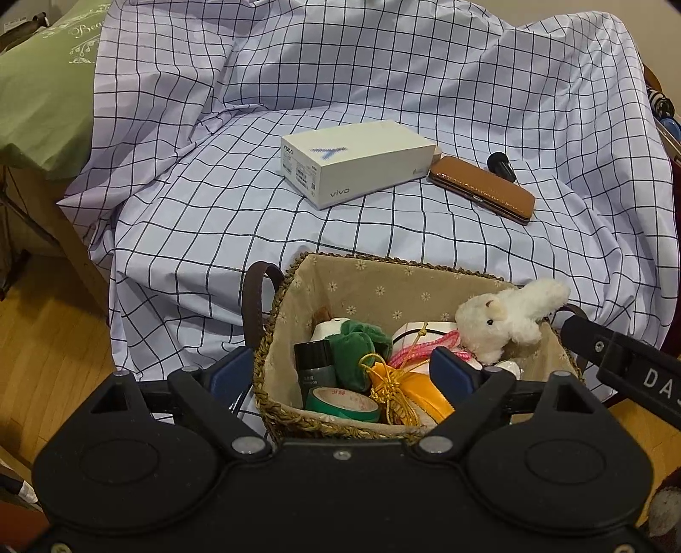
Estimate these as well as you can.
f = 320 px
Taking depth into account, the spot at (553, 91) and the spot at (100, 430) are 71.4 cm apart.
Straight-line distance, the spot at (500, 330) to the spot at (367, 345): 11.4 cm.
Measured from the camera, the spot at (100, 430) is 5.1 cm away.
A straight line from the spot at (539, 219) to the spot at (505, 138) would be 23.5 cm long.
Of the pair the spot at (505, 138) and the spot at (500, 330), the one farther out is the spot at (505, 138).
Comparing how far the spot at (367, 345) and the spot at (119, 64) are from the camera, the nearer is the spot at (367, 345).
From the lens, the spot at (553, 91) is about 43.1 cm away.
